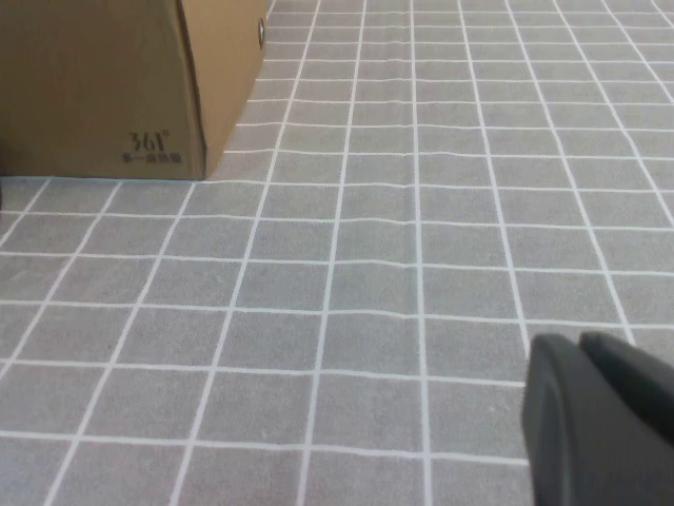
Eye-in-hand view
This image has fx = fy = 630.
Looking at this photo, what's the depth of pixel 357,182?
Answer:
Roughly 16.0 in
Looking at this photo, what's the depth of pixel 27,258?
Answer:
Roughly 14.0 in
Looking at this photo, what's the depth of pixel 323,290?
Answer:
Roughly 13.0 in
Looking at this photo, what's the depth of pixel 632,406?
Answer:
Roughly 3.6 in
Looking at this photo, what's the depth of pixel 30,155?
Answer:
Roughly 16.2 in
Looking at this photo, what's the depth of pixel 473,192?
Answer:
Roughly 15.7 in
